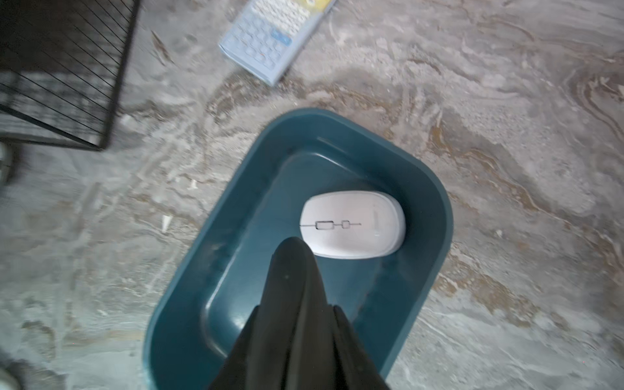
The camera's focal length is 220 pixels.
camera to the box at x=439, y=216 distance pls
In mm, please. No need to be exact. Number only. 166
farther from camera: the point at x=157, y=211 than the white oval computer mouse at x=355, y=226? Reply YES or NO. YES
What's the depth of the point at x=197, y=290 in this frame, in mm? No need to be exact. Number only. 201
